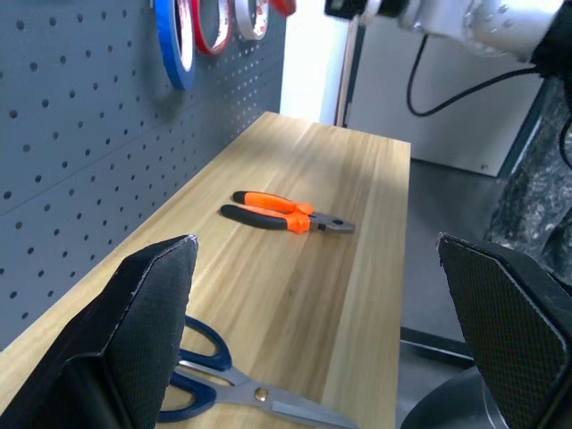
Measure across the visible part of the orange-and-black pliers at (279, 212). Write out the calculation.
Real size ≈ 15.3 cm
Edges: (228, 204), (354, 225)
Apparent size = √((354 − 228)² + (225 − 204)²) = 128 px
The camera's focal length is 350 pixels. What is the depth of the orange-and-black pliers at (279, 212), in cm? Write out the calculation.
Depth = focal length × real size / apparent size = 350 × 15.3 / 128 = 41.8 cm
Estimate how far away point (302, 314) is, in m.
0.330
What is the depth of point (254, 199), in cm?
44.0
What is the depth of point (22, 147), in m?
0.231
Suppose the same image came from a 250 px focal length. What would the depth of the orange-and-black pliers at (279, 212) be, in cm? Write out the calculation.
Depth = focal length × real size / apparent size = 250 × 15.3 / 128 = 29.9 cm
